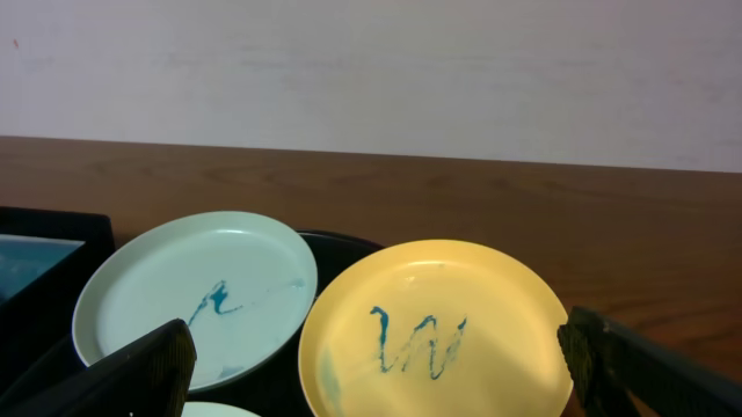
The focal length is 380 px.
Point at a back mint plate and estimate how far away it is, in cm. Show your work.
Pixel: (190, 294)
Opposite edges: (98, 270), (302, 323)
Size in pixels = sqrt((302 - 98)^2 + (323 - 270)^2) = 211 px
Physical size: about 17.8 cm
Distance = focal length * physical size / size in pixels = 380 * 17.8 / 211 = 32.1 cm
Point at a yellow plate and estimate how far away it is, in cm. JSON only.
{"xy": [435, 330], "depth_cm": 28.0}
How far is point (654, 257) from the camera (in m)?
0.396
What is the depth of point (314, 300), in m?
0.310
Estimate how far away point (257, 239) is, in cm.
37.6
